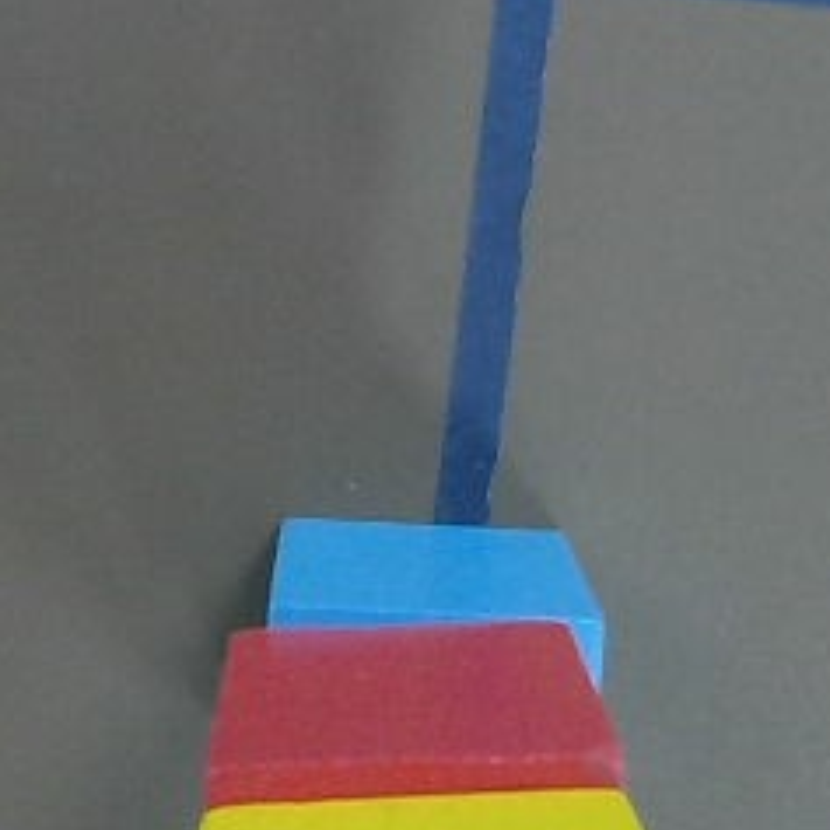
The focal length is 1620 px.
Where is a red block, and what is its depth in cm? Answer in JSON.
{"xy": [429, 709], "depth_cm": 20.0}
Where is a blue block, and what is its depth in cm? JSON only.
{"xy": [351, 572], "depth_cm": 25.4}
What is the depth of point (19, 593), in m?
0.273
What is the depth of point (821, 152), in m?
0.272
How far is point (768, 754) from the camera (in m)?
0.280
